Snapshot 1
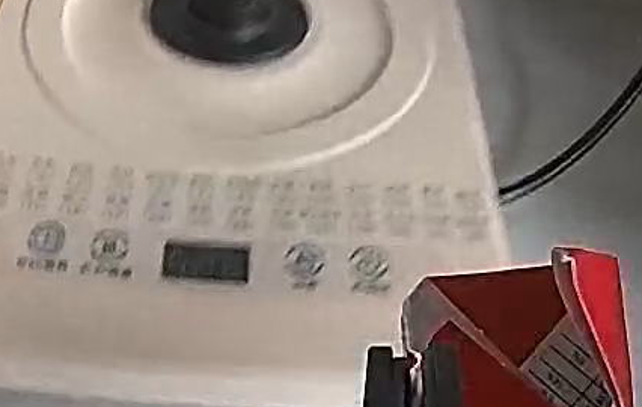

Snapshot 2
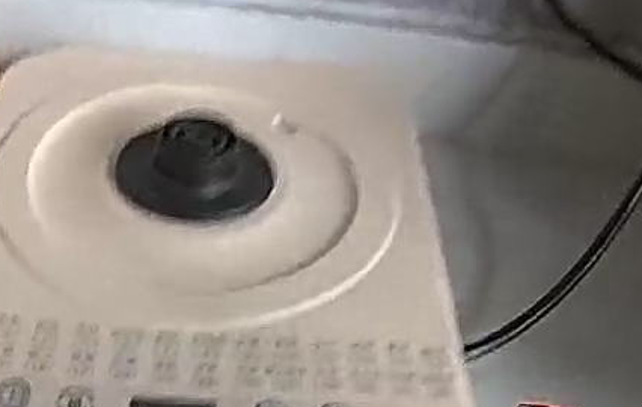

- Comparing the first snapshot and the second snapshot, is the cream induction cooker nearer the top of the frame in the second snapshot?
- No
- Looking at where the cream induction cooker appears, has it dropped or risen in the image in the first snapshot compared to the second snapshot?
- Risen
